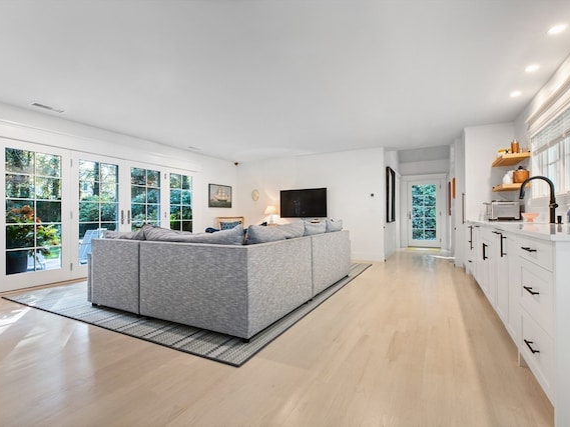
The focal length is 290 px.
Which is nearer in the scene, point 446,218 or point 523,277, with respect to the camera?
point 523,277

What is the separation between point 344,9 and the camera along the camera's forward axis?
6.48ft

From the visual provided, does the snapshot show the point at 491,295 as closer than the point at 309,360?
No

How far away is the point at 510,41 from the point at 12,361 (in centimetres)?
434

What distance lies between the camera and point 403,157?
812 centimetres

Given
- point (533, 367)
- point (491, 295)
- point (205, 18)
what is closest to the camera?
point (533, 367)

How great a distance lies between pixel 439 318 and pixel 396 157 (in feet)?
18.9

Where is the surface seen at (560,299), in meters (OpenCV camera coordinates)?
(1.15, 0.36, 1.23)

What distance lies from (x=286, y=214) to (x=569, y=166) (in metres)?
5.02

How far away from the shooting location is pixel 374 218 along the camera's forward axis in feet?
20.2

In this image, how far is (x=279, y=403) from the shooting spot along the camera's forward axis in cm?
149

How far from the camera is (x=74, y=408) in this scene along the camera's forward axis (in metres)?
1.45

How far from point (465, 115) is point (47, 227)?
604cm

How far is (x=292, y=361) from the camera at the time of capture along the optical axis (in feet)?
6.25

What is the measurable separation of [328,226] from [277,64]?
2095mm

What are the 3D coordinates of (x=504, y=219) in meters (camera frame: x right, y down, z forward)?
(2.97, 0.08, 3.99)

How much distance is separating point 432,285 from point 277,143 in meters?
3.64

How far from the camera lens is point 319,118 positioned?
4.27 metres

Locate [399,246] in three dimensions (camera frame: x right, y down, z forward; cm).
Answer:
(321, 93, 828)

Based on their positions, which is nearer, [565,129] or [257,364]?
[257,364]

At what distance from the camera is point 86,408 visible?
1.45m

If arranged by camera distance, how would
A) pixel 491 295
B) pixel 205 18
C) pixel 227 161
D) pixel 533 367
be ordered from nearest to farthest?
1. pixel 533 367
2. pixel 205 18
3. pixel 491 295
4. pixel 227 161

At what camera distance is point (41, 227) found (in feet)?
13.1
